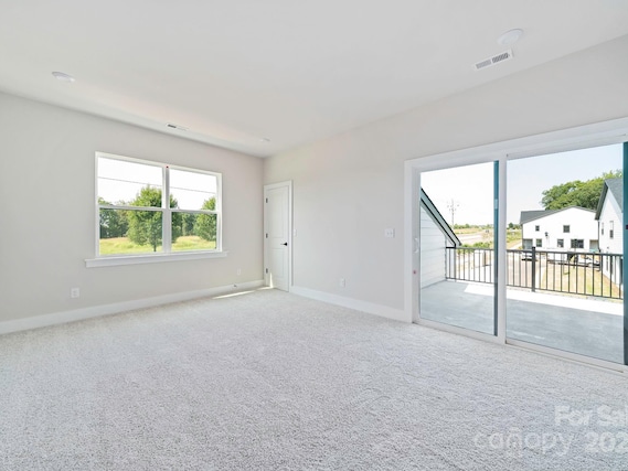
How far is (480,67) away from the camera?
269 cm

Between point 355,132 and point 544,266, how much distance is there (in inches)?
115

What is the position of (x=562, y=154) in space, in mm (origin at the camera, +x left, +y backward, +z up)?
(-2386, -2730, 774)

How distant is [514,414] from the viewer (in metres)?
1.82

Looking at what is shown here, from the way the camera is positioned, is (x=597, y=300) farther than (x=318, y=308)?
No

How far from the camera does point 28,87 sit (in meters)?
3.13

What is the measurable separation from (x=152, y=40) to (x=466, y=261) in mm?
4037

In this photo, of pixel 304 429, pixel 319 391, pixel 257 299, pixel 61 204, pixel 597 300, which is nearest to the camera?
pixel 304 429

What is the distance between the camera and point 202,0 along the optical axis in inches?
74.9

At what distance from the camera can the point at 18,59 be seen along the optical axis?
259 cm

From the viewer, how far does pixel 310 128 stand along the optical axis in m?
4.31

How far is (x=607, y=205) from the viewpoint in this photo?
101 inches

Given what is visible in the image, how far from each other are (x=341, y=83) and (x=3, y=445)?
145 inches

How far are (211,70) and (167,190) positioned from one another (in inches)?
100

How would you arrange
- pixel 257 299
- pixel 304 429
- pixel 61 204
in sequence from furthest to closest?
pixel 257 299
pixel 61 204
pixel 304 429

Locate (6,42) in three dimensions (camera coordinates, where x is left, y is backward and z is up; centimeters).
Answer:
(252, -236, 158)

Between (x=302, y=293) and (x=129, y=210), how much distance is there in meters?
3.07

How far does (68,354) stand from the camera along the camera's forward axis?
273cm

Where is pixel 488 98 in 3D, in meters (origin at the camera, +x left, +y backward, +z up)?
(-1.83, -2.99, 1.44)

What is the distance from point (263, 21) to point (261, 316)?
3.30 m

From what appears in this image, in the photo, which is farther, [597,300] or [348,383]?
[597,300]

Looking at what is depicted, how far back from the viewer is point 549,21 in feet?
6.89

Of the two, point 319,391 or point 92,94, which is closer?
point 319,391
